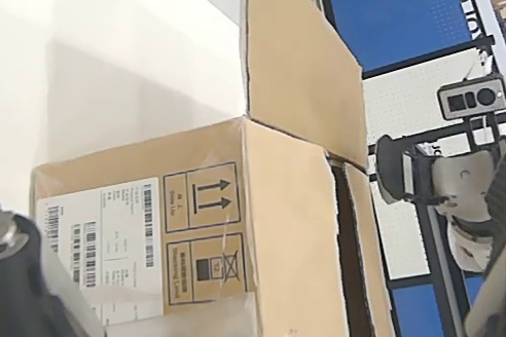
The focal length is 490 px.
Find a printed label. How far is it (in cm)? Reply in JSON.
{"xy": [100, 233], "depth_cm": 28.5}
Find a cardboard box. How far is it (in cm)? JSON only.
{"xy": [260, 202], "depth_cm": 26.1}
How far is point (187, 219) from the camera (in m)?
0.264
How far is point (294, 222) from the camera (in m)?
0.293
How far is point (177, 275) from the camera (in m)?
0.258
